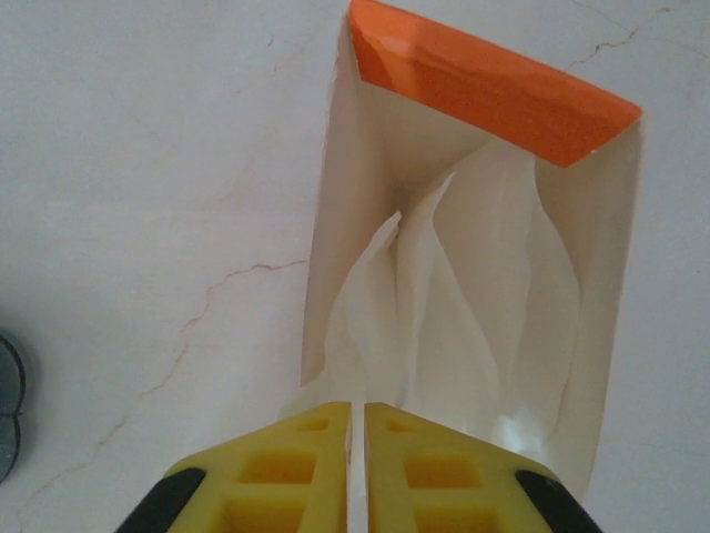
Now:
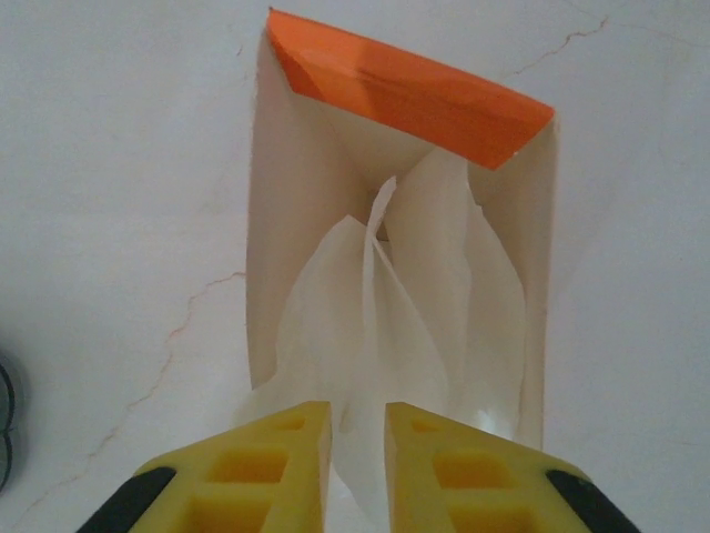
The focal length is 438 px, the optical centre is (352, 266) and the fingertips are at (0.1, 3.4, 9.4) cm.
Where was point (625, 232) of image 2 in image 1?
[645, 242]
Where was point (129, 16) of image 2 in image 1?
[158, 0]
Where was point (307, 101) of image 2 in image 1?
[372, 89]
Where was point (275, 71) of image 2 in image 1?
[350, 58]
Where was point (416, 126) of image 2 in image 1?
[488, 120]
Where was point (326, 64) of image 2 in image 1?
[405, 53]
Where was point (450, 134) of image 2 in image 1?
[523, 129]
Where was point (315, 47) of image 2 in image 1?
[396, 34]
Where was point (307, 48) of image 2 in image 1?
[388, 35]
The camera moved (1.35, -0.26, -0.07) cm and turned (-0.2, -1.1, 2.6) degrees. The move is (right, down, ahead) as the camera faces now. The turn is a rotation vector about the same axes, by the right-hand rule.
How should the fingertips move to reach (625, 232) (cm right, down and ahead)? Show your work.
Match in image 1: (645, 242)
Lens distortion: small
Without the rotation = (645, 242) rotated by (0.2, 1.1, -2.6) degrees = (656, 227)
Parallax in x = 656 − 625 = 31 px
Pixels from centre = 656 − 352 = 304 px
Depth = (focal length × move right − pixels from centre × move ahead) / parallax = (438 × 1.35 − 304 × (-0.07)) / 31 = (591.3 − (-21.28)) / 31 = 612.58 / 31 = 19.8 cm
Right of the camera = (x − centre x) × depth / focal length = (625 − 352) × 19.8 / 438 = 12.3 cm
Down from the camera = (y − centre y) × depth / focal length = (232 − 266) × 19.8 / 438 = -1.5 cm
From the fingertips = (right, down, depth) − fingertips = (12.3, -1.5, 19.8) − (0.1, 3.4, 9.4) = (12.2, -4.9, 10.4) cm
Would the fingertips close on that exact spot? no
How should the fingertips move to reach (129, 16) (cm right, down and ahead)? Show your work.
Match in image 1: (158, 0)
Lens distortion: small
Without the rotation = (158, 0) rotated by (0.2, 1.1, -2.6) degrees = (156, 9)
Parallax in x = 156 − 129 = 27 px
Pixels from centre = 156 − 352 = -196 px
Depth = (focal length × move right − pixels from centre × move ahead) / parallax = (438 × 1.35 − (-196) × (-0.07)) / 27 = (591.3 − 13.72) / 27 = 577.58 / 27 = 21.4 cm
Right of the camera ≈ -11.1 cm
Down from the camera ≈ -12.4 cm
From the fingertips = (right, down, depth) − fingertips = (-11.1, -12.4, 21.4) − (0.1, 3.4, 9.4) = (-11.2, -15.8, 12.0) cm
Would the fingertips close on that exact spot? no
